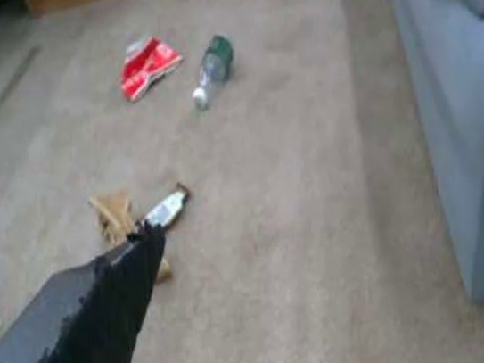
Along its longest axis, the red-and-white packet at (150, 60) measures 148 mm.
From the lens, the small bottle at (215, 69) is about 996 mm away.
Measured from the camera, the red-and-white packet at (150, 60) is 1112 mm away.
